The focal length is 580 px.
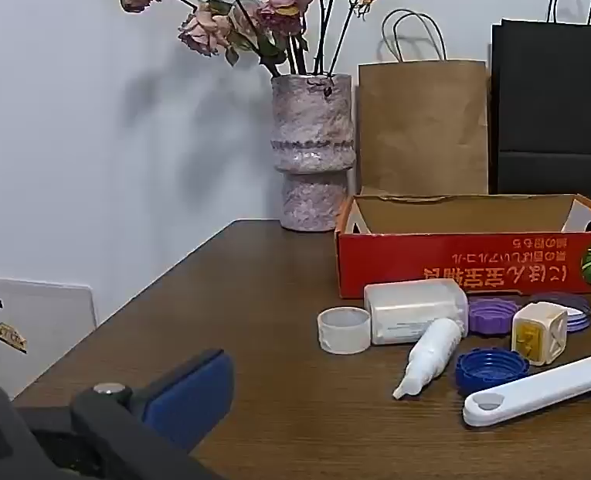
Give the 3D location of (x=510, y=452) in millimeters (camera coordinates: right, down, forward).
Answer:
(125, 131, 316)

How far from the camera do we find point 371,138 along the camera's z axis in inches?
35.53

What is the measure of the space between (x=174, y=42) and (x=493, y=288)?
715mm

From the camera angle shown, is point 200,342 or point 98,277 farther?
point 98,277

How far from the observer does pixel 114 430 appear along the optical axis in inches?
3.34

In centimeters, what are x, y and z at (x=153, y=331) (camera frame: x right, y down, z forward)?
(-13.8, 8.7, 53.8)

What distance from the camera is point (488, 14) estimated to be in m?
0.850

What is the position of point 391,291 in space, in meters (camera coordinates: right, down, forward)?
(0.083, 0.045, 0.497)

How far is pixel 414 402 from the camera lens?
1.274 feet

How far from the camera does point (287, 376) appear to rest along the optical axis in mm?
440

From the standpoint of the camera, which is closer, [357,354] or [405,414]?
[405,414]

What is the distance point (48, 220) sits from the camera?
1130 mm

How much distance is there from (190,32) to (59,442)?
724mm

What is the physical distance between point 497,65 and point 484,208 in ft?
0.717

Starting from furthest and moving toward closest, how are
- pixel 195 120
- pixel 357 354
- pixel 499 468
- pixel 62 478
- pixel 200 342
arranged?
1. pixel 195 120
2. pixel 200 342
3. pixel 357 354
4. pixel 499 468
5. pixel 62 478

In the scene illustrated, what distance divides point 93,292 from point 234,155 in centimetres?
42.7

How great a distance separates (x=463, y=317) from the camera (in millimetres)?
470

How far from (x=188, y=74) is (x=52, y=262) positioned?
497mm

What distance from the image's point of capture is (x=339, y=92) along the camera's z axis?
2.745 feet

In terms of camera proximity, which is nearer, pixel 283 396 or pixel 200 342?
pixel 283 396

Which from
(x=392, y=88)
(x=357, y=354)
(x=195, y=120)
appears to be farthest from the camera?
(x=195, y=120)

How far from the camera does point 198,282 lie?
26.56 inches

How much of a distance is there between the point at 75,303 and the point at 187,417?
1.125 metres
